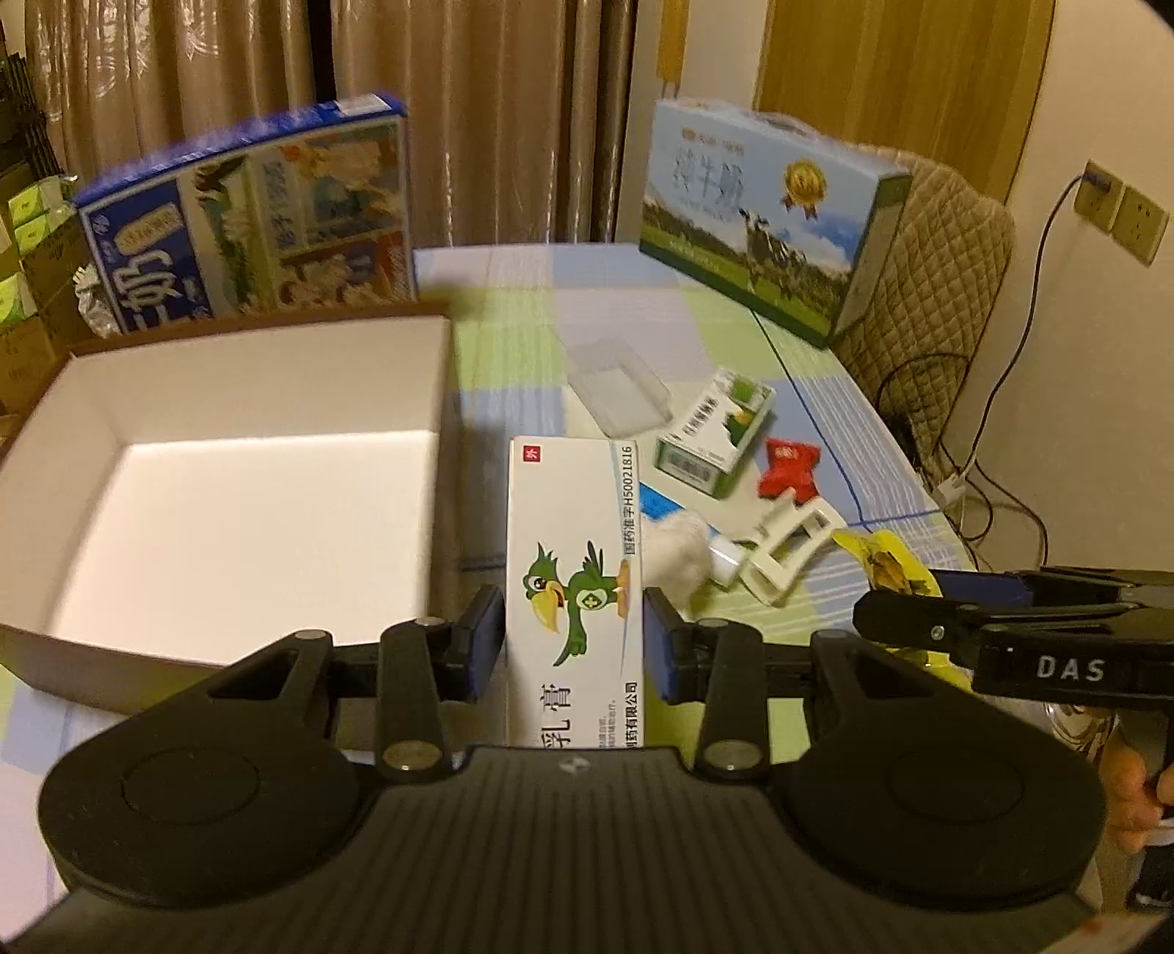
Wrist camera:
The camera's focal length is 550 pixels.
Can you estimate how far the white box at <210, 492> is from the small carton at <703, 448>?
Answer:
375 mm
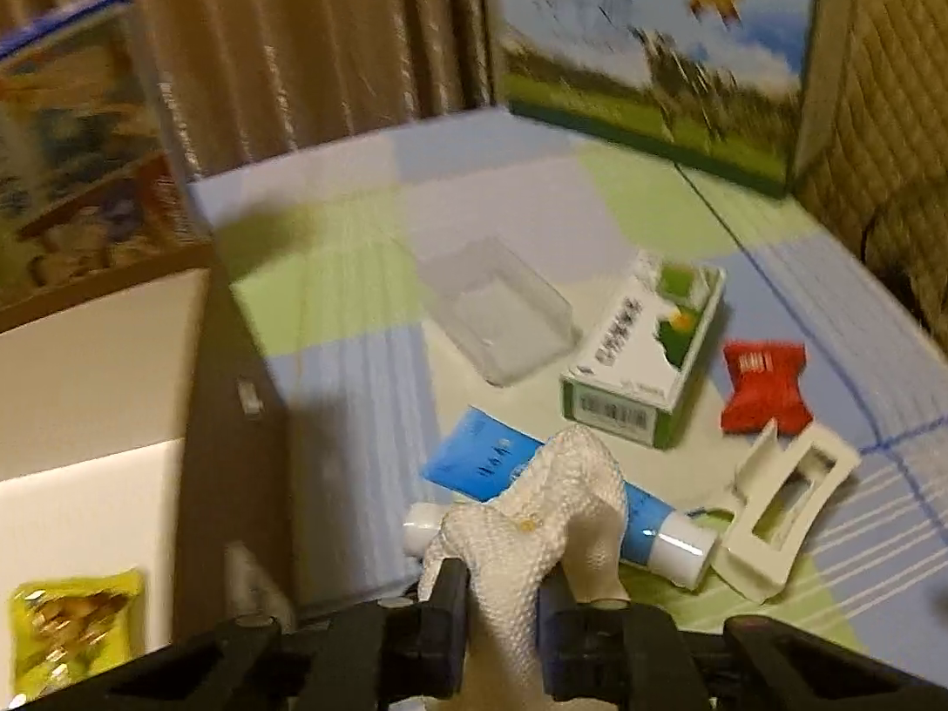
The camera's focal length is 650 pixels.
Can you estimate how far the green-and-white box at <625, 385> is from the blue tube at <479, 459>?
Answer:
77 mm
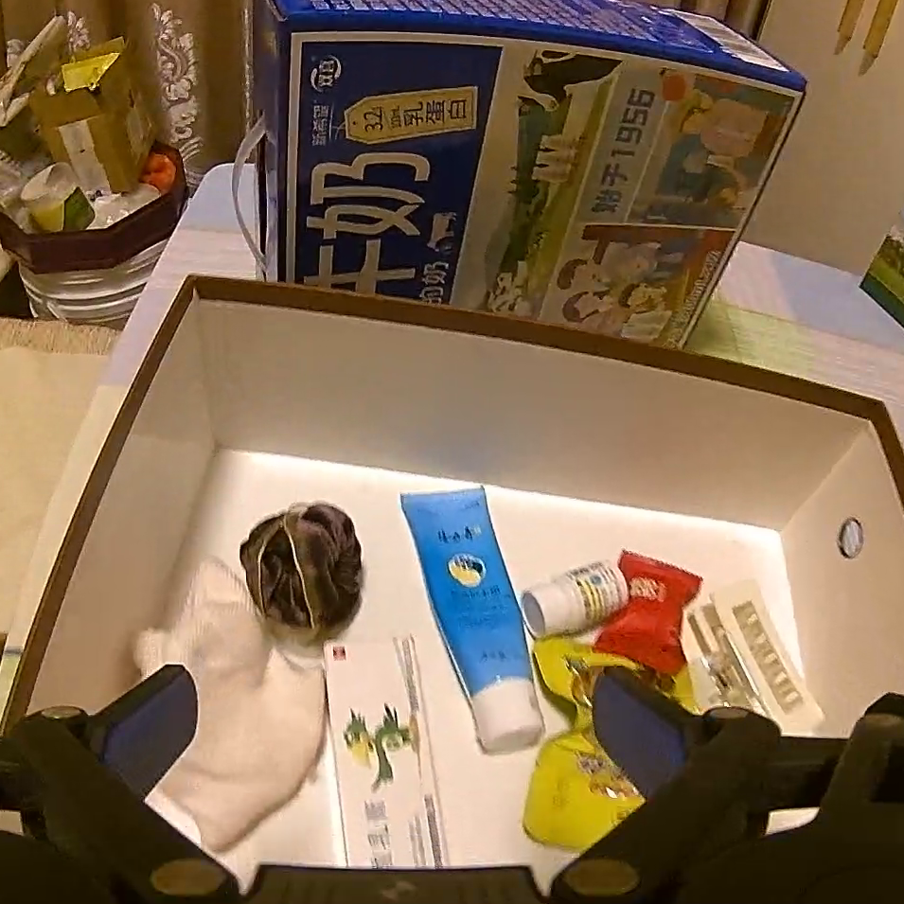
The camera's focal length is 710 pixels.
Can you estimate how far the blue carton at <546, 153> is from the small white bottle at <583, 597>?
Answer:
210 mm
